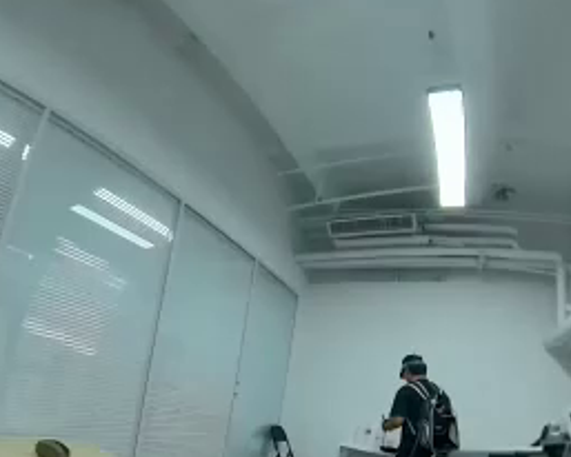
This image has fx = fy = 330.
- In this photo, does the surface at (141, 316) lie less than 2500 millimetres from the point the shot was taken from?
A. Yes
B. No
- A. Yes
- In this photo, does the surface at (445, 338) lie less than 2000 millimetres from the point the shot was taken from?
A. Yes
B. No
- B. No
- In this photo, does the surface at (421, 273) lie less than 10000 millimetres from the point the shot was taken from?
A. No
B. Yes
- B. Yes
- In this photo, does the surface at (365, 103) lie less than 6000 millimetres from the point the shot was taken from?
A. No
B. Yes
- B. Yes
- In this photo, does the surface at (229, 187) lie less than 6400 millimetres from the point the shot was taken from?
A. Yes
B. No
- A. Yes
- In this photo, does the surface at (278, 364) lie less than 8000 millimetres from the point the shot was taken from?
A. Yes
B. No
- A. Yes
